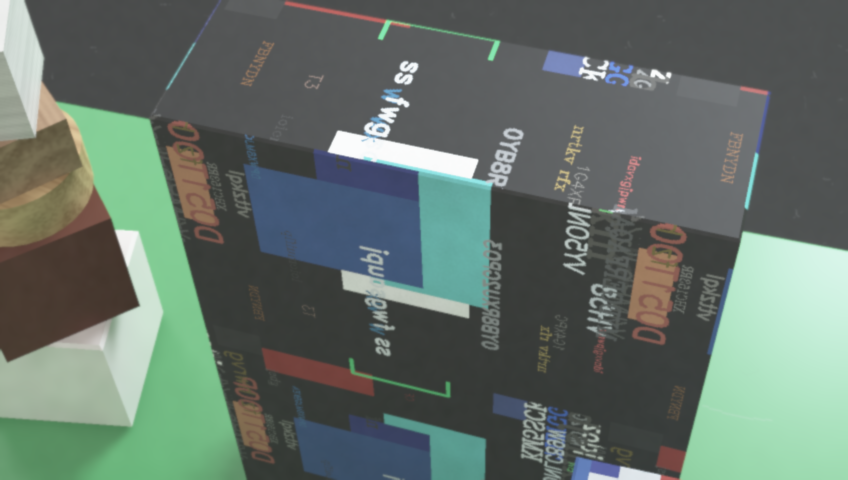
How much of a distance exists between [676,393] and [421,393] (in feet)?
0.293

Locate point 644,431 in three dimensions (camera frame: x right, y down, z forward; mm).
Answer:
(70, 61, 417)

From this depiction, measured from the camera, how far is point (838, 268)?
0.603m

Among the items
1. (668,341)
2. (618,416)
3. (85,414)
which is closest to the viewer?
(668,341)

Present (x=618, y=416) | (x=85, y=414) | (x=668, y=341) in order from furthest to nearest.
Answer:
(x=85, y=414), (x=618, y=416), (x=668, y=341)

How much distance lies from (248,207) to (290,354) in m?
0.076

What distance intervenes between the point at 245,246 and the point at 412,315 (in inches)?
2.20

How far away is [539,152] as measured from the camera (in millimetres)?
357

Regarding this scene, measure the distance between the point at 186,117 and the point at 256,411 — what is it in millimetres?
153

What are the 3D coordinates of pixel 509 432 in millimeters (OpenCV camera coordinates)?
(29, 65, 442)

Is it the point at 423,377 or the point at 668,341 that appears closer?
the point at 668,341

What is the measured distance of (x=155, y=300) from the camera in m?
0.582

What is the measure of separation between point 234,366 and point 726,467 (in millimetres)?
212

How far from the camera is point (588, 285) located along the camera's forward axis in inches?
14.50

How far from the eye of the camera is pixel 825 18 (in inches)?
63.83

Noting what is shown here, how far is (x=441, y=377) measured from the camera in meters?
0.429

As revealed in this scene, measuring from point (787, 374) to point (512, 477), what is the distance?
165 mm

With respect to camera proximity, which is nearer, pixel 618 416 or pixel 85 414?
pixel 618 416

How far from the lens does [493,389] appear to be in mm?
425

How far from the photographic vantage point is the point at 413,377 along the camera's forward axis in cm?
43.4

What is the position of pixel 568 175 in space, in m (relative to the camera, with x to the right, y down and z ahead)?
(0.039, -0.017, 0.351)

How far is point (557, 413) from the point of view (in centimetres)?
42.4
